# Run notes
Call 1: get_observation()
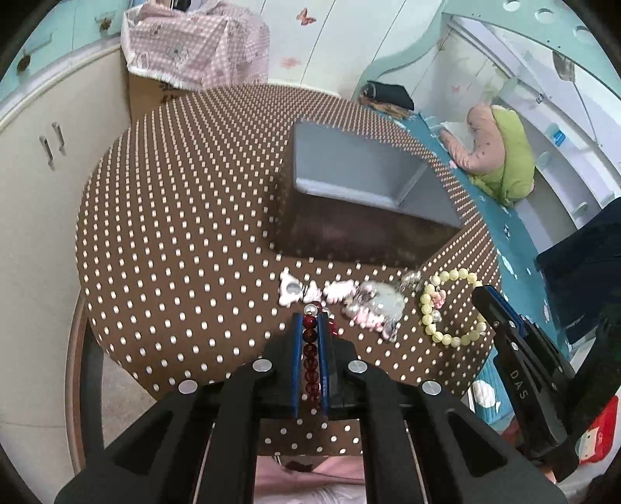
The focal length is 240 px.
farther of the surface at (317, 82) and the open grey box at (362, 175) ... the surface at (317, 82)
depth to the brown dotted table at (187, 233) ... 173 millimetres
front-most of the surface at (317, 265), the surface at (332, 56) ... the surface at (317, 265)
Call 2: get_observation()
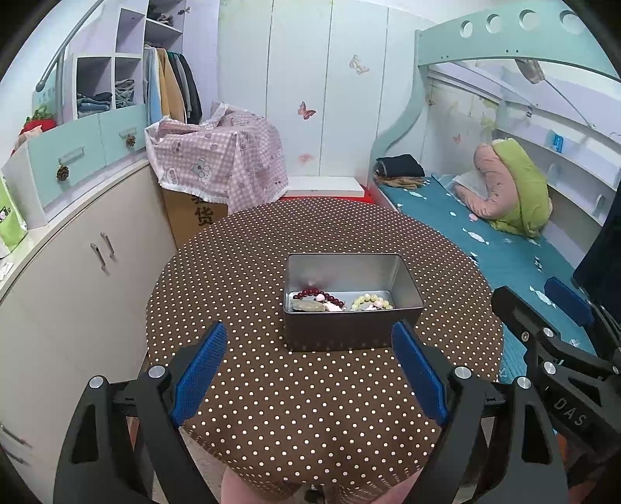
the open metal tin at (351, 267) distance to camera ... 307 millimetres
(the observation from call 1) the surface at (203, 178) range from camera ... 208 millimetres
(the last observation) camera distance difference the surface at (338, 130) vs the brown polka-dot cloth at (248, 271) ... 1198 millimetres
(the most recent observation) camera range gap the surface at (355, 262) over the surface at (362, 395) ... 87 millimetres
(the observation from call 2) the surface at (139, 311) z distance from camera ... 840 millimetres
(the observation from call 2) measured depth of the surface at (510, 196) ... 1038 millimetres
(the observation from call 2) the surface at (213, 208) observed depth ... 1083 millimetres
